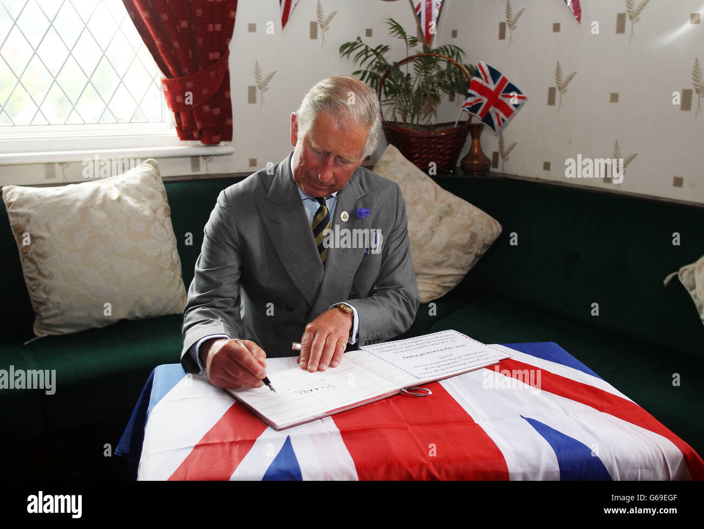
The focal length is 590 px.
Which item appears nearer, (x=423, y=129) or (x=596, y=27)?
(x=596, y=27)

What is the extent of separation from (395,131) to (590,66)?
3.10ft

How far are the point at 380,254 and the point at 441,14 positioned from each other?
7.39ft

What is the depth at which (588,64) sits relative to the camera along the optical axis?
2.53m

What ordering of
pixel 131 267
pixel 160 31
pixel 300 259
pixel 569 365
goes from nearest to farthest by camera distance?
pixel 569 365 < pixel 300 259 < pixel 131 267 < pixel 160 31

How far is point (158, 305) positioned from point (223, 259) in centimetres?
93

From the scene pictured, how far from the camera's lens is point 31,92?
2.56 metres

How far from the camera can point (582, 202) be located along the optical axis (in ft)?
7.70

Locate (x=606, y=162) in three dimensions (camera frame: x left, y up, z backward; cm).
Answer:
(-108, 43, -250)

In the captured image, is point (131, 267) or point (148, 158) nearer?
point (131, 267)

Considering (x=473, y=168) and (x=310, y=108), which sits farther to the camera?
(x=473, y=168)

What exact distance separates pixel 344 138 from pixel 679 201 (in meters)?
1.47

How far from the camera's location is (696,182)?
85.9 inches

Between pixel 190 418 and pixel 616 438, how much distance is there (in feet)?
2.23

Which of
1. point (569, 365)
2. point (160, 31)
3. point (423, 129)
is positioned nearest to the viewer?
point (569, 365)

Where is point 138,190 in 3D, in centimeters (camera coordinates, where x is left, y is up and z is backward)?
(84, 29, -232)

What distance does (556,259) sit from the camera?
242 centimetres

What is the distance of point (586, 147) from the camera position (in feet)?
8.48

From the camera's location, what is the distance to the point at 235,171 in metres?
2.96

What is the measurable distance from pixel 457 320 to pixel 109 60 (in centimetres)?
194

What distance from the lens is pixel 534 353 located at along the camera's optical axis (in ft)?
4.22

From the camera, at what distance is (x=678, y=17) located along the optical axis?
7.11 ft

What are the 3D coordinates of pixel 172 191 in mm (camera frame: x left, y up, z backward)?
(760, 307, -2498)
